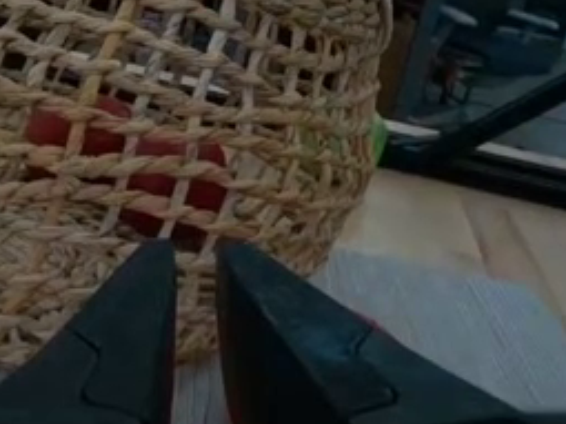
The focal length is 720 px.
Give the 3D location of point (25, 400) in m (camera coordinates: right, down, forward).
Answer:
(-0.022, 0.016, 0.059)

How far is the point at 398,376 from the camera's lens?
0.070 metres

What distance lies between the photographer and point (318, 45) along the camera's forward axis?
1.018ft

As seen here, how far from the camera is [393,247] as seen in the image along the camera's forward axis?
1.962 ft

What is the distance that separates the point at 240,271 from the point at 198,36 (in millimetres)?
205

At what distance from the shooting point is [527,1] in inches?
197.21

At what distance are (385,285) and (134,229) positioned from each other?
260mm

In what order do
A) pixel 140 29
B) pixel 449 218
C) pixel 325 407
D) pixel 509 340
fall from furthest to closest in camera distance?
pixel 449 218, pixel 509 340, pixel 140 29, pixel 325 407

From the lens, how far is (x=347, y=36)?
317 millimetres

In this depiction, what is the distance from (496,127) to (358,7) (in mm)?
487

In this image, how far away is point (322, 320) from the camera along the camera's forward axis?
81 mm

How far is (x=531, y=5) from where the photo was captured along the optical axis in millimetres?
5024

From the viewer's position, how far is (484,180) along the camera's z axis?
0.788 m

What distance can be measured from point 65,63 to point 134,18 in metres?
0.031

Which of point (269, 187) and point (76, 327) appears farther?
point (269, 187)

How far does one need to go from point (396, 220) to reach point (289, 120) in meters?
0.361

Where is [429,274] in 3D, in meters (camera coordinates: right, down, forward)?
(0.104, 0.044, 0.566)

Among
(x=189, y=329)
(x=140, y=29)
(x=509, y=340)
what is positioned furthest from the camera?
(x=509, y=340)

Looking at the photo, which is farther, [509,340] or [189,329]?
[509,340]

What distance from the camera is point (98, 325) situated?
0.074 m

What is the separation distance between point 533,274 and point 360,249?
0.462 ft

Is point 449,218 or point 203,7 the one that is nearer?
point 203,7

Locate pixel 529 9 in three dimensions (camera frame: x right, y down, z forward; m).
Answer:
(1.589, -1.341, 5.022)
